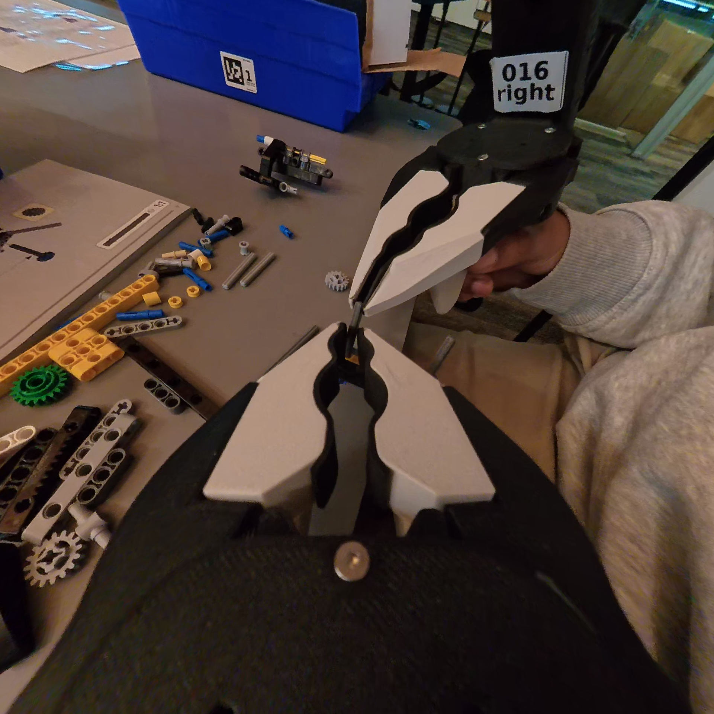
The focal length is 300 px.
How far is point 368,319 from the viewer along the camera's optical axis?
0.213 meters

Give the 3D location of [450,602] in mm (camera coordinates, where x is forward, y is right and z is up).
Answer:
(46, 14, -37)

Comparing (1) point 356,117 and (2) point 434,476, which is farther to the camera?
(1) point 356,117

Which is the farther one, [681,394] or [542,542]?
[681,394]

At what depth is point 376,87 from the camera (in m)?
0.395

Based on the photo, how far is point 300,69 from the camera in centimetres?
33.2

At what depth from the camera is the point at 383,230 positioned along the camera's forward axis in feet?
0.511

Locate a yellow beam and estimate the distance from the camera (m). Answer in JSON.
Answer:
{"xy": [77, 328], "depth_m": 0.167}

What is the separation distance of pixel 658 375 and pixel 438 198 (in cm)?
17.3

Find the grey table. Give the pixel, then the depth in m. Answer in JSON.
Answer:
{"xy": [216, 127], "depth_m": 0.330}

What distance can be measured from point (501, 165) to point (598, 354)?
0.192 metres

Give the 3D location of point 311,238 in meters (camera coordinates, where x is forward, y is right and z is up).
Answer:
(0.252, -0.038, 0.100)

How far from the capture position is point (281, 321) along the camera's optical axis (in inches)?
7.84

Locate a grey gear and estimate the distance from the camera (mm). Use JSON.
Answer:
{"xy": [337, 280], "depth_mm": 220}

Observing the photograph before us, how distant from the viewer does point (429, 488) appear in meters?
0.065

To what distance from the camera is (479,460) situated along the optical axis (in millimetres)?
72

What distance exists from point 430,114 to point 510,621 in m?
0.606

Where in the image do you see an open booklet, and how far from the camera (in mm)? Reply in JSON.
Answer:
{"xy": [77, 239], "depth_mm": 203}

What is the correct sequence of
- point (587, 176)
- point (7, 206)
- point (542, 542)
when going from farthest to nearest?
point (587, 176) → point (7, 206) → point (542, 542)

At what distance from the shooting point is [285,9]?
0.965ft

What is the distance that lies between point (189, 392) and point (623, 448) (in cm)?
22.7

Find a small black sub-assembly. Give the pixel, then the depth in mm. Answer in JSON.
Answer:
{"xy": [288, 166], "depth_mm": 279}

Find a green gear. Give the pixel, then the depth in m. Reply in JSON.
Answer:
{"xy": [38, 386], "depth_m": 0.143}
